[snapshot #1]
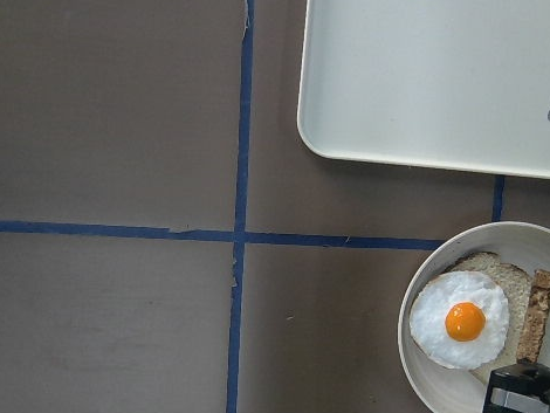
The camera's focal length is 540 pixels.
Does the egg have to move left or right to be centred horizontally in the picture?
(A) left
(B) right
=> A
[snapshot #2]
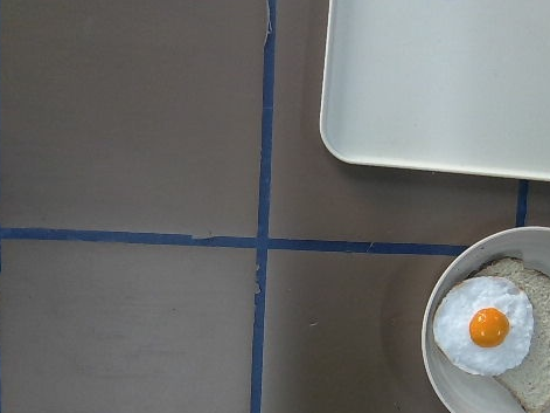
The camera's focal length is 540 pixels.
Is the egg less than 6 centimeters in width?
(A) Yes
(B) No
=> B
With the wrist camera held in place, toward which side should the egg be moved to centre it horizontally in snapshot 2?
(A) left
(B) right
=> A
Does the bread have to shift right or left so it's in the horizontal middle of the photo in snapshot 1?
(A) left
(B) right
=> A
